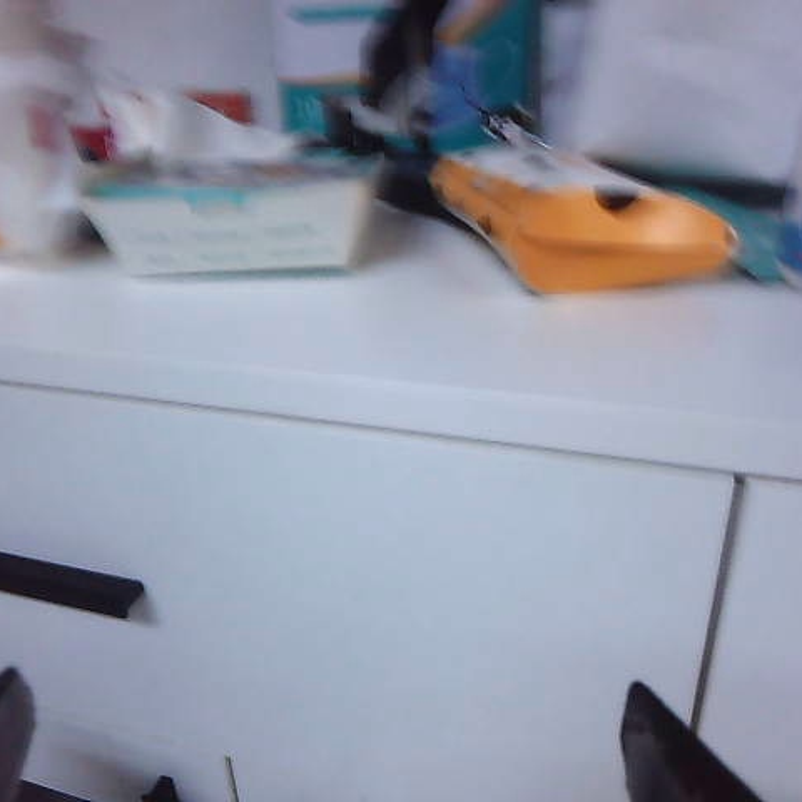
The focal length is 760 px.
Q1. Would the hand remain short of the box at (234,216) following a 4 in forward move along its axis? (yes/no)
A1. yes

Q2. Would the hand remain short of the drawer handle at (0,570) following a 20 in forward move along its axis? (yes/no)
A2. no

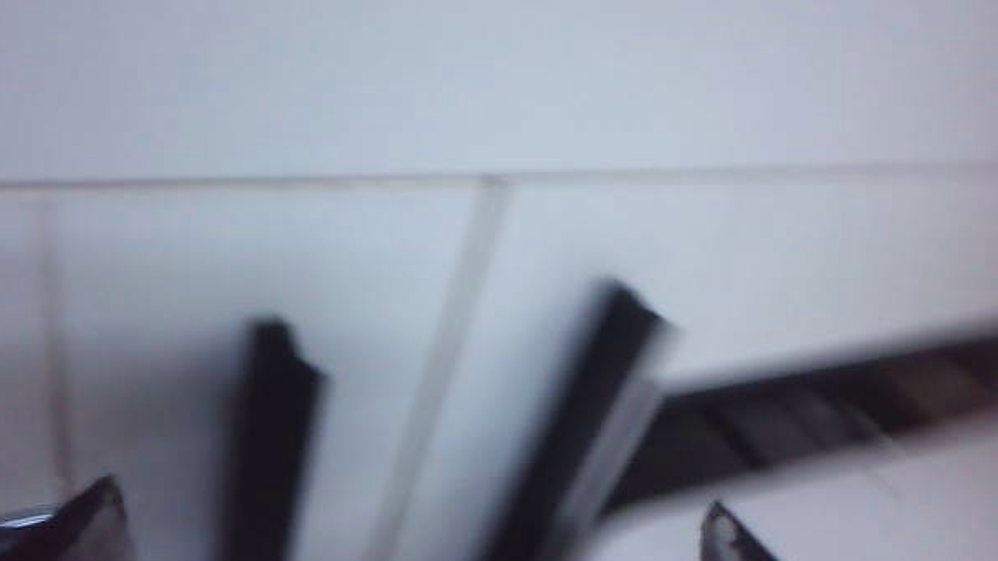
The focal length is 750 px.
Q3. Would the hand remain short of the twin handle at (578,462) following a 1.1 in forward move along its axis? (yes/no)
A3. yes

